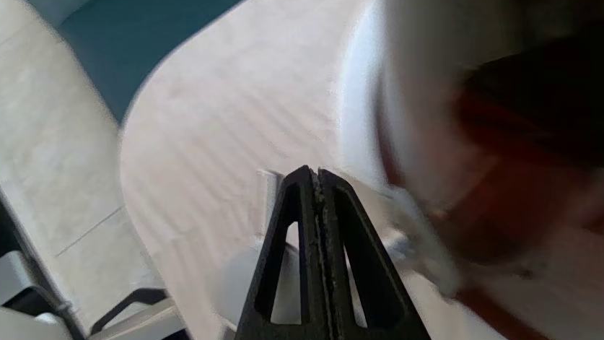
### So how far away from us is the surface at 78,208 in this picture in millimeters?
~1372 mm

### Out of the surface at 157,99 and the surface at 29,168, which is closer in?
the surface at 157,99

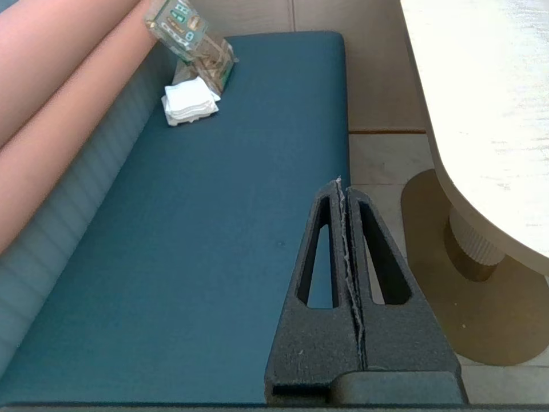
### So how far away from us is the surface at 381,121 in this picture in millimeters?
~1687 mm

### Out of the surface at 344,76 and the surface at 0,355, which is closer in?
the surface at 0,355

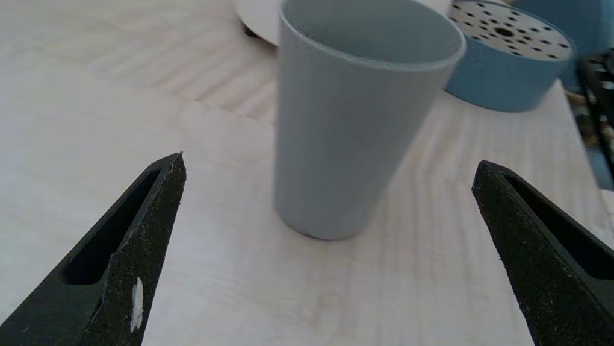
### So how far away from us is the surface at 569,297 in this picture in millimeters?
~81 mm

### Out of the surface at 360,167 and the surface at 540,246, which is closer in?
the surface at 540,246

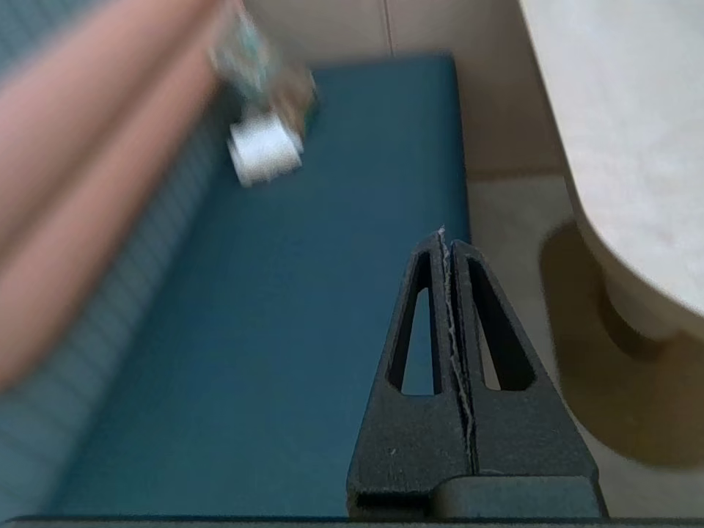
### So how far away from us is the surface at 158,370 in this picture in millimeters?
~769 mm

### Out of the surface at 229,181 and the surface at 584,86, which is closer in?
the surface at 584,86

